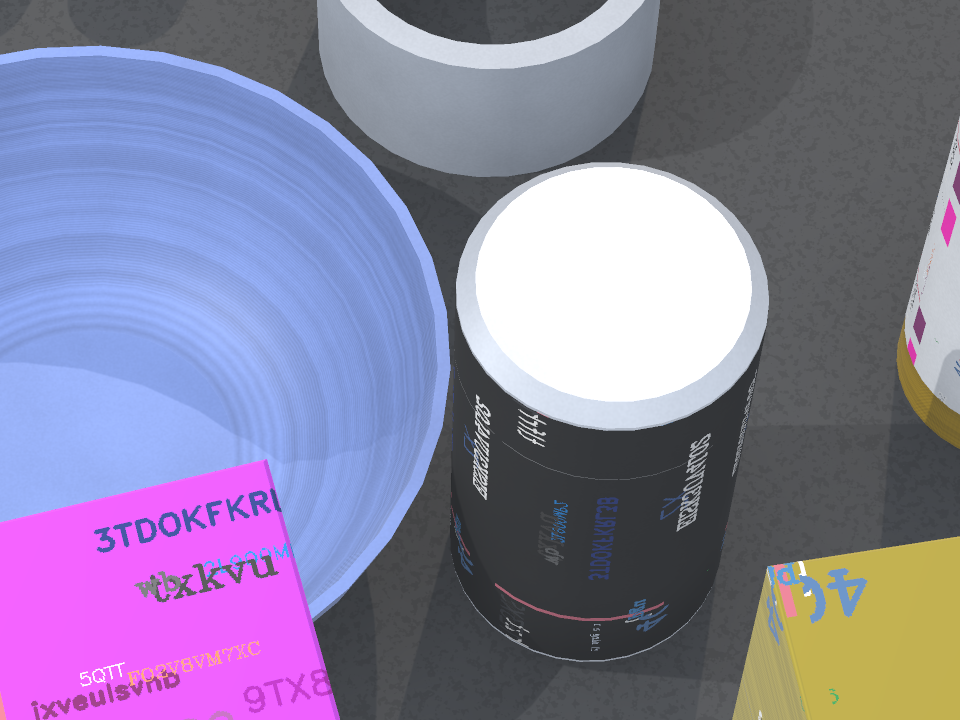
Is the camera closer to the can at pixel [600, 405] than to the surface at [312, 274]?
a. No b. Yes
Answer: b
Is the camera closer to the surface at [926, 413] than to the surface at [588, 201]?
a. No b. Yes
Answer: a
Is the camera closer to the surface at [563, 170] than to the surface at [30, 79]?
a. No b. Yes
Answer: b
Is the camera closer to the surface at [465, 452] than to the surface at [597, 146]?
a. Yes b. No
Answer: a
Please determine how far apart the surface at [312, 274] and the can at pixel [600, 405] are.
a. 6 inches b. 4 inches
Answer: a
